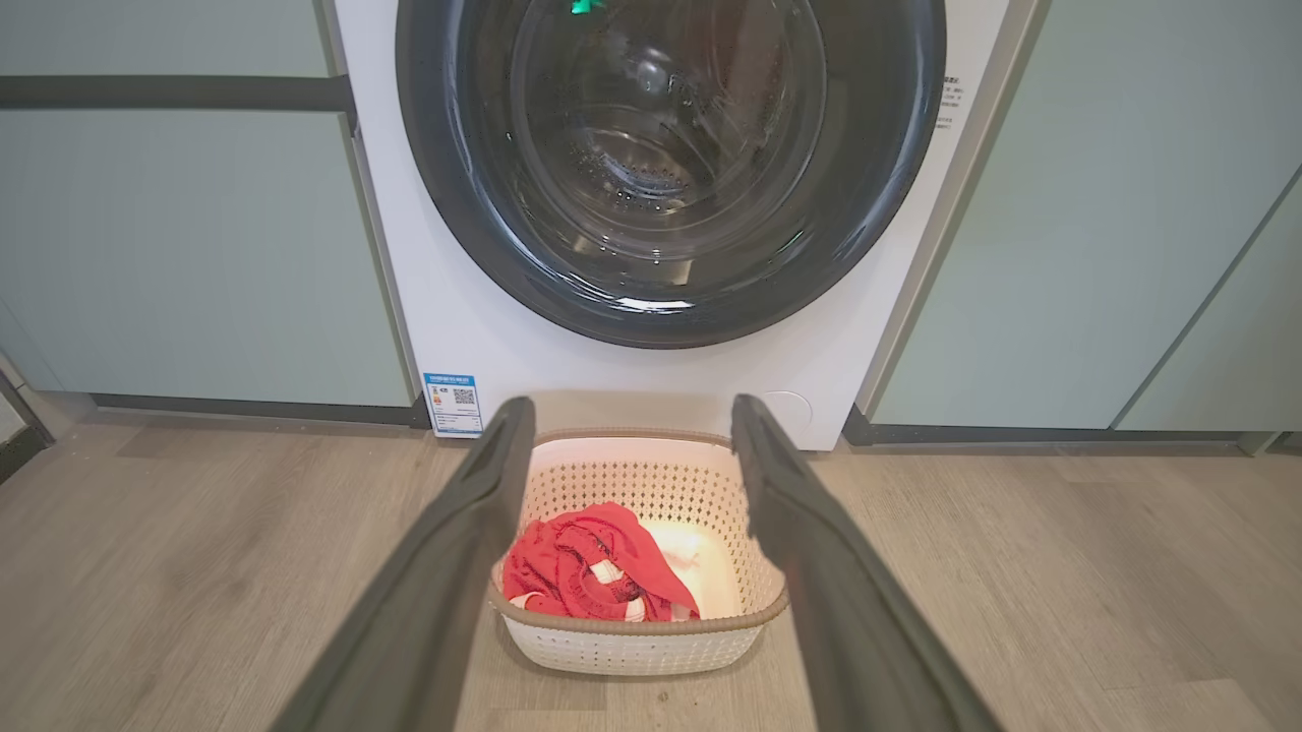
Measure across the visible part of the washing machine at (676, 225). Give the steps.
Actual size ~ 59.2 cm
Edge pixels: (378, 225), (926, 225)
Size in pixels = 926 - 378 = 548 px
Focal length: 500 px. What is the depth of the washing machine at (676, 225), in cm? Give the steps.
Distance from the camera = focal length * actual size / size in pixels = 500 * 59.2 / 548 = 54.0 cm
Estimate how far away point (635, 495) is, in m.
0.625
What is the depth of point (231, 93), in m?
0.462
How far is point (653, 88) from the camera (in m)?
0.486
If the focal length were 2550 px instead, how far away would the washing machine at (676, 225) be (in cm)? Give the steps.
Distance from the camera = focal length * actual size / size in pixels = 2550 * 59.2 / 548 = 275.5 cm
